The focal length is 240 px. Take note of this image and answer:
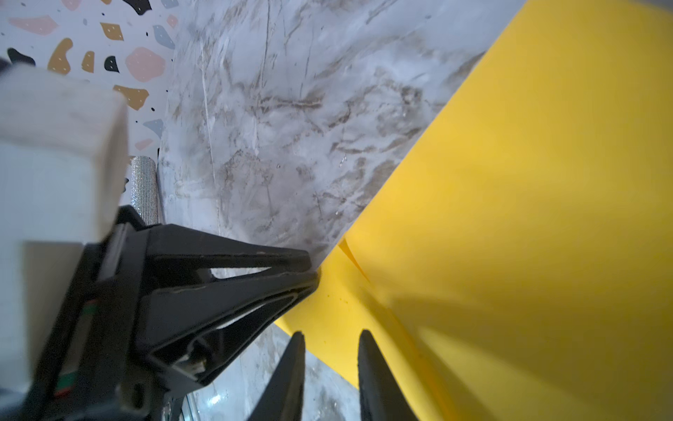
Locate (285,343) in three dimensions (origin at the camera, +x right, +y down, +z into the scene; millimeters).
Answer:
(-32, 87, 162)

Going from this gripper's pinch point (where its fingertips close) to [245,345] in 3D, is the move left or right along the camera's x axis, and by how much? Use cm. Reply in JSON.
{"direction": "left", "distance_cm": 4.6}

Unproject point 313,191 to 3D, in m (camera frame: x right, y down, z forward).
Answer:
(-0.012, -0.010, 0.149)

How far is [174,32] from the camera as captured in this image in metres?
0.459

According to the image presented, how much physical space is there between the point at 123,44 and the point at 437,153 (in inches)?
23.19

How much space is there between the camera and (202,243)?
0.119 m

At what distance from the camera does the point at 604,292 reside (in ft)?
0.205

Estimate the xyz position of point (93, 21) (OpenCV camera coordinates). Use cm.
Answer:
(-39.7, -29.2, 39.3)

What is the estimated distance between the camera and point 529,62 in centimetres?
7.5

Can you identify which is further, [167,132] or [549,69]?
[167,132]

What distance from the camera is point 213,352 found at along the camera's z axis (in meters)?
0.122

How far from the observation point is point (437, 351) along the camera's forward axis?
91 millimetres

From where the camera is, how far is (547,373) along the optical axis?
0.069 metres

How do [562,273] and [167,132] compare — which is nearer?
[562,273]

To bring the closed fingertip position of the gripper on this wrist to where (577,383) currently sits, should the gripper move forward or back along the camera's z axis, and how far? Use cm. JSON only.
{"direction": "back", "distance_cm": 2.9}

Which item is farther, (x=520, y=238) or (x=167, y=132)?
(x=167, y=132)

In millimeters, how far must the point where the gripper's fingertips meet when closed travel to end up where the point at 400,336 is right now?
31

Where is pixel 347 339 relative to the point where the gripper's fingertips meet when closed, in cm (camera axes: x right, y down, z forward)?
(0.9, 1.2, 2.7)

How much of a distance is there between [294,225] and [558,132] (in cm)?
13.4

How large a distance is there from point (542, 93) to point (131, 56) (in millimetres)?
612

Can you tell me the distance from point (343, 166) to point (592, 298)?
0.104 metres

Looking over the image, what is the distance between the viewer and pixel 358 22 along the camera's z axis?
0.426 ft

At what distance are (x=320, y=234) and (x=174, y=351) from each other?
8.4cm

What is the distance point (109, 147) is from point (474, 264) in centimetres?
11.1

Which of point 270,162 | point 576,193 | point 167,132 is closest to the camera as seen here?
point 576,193

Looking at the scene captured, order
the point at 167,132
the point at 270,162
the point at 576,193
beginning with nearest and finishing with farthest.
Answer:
the point at 576,193 < the point at 270,162 < the point at 167,132

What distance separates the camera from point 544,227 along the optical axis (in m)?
0.071
